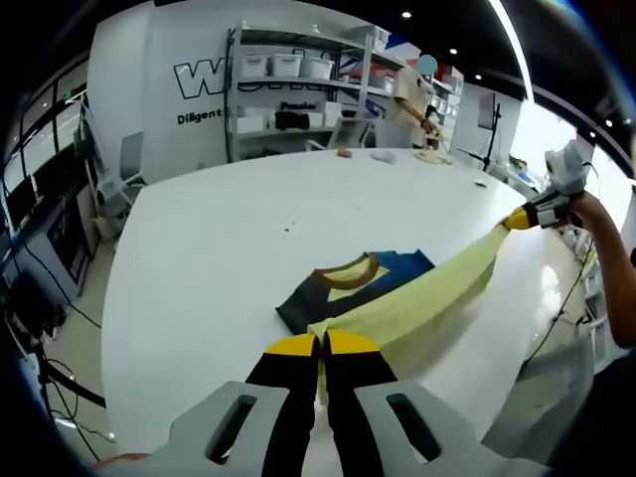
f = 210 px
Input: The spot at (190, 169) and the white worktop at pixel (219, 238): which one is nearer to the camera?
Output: The white worktop at pixel (219, 238) is closest.
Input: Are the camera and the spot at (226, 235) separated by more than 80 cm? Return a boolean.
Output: false
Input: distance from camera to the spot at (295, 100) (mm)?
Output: Close to 2319 mm.
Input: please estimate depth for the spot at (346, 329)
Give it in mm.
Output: Looks like 122 mm.
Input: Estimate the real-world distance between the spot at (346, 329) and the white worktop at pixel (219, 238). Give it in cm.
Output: Best guess: 41.8 cm.
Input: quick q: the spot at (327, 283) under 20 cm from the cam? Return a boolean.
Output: false
